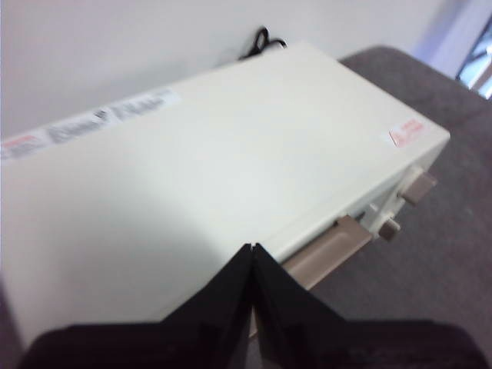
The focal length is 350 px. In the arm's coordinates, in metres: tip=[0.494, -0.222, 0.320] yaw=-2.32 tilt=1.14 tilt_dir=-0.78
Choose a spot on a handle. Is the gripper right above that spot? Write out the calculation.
Handle: at (327, 257)
Going straight down, the gripper lands at: (243, 357)
Offset right in the picture ≈ 0.058 m
Offset up in the picture ≈ 0.070 m
Picture right, in the arm's axes = (cos(yaw), sin(yaw)) = (cos(-2.32), sin(-2.32)) = (-0.681, -0.732)
Picture up, in the arm's axes = (-sin(yaw), cos(yaw)) = (0.732, -0.681)
Move = offset right * picture right + offset up * picture up = 0.058 * (-0.681, -0.732) + 0.070 * (0.732, -0.681) = (0.012, -0.090) m
New position = tip + move = (0.494, -0.222) + (0.012, -0.090) = (0.506, -0.312) m
Length of the move = sqrt(0.012^2 + (-0.090)^2) = 0.091 m
Lined up (within 0.02 m)? 0.091 >= 0.02, so no
